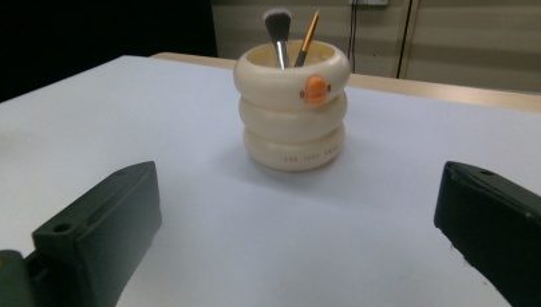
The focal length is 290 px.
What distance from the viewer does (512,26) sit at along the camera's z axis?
115.4 centimetres

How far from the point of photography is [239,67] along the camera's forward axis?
248 millimetres

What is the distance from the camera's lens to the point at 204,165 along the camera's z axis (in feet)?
0.982

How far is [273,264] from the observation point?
201 mm

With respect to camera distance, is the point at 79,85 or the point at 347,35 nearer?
the point at 79,85

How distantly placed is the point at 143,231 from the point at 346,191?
20.2cm

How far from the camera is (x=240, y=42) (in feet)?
5.844

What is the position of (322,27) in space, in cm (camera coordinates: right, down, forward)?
(26.8, -65.3, 150.0)

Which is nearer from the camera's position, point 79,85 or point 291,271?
point 291,271

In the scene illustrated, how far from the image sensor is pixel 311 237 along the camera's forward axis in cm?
21.7

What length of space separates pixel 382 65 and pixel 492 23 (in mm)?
459

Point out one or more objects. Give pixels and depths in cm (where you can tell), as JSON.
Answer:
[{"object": "thin orange-handled brush", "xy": [307, 38]}, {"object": "holder", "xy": [292, 105], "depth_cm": 23.2}, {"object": "makeup brush", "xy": [279, 32], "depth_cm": 27.1}]

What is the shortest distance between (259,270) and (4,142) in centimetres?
38.5

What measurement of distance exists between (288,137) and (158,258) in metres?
0.138

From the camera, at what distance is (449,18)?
4.077ft

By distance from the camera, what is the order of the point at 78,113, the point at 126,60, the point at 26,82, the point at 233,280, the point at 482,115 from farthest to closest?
1. the point at 26,82
2. the point at 126,60
3. the point at 78,113
4. the point at 482,115
5. the point at 233,280

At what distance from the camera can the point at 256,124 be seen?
259mm

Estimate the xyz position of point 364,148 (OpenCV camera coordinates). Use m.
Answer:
(0.098, -0.006, 0.302)
